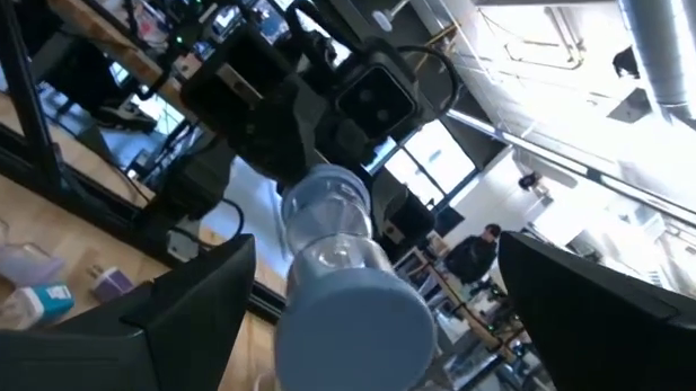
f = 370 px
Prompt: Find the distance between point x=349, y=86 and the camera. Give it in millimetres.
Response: It's roughly 251 mm from the lens.

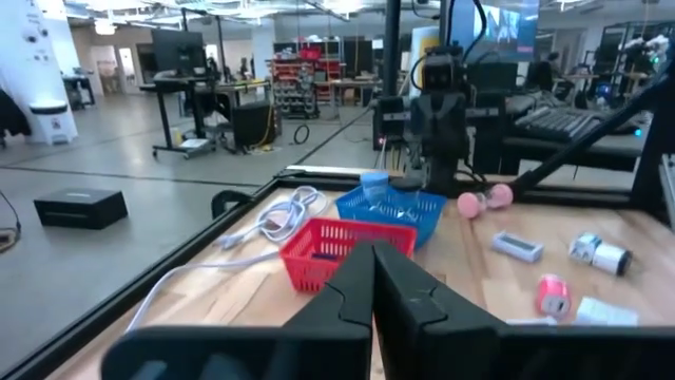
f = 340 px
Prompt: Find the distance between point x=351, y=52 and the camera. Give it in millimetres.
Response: It's roughly 4956 mm from the lens.

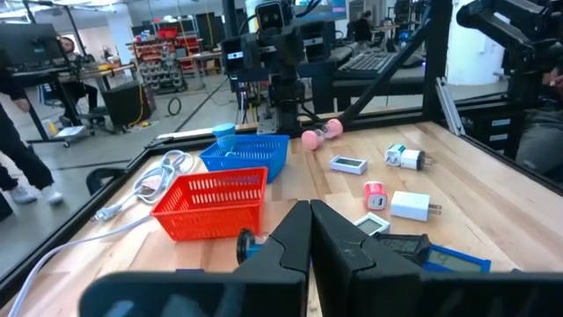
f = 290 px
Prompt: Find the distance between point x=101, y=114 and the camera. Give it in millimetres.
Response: It's roughly 4074 mm from the lens.

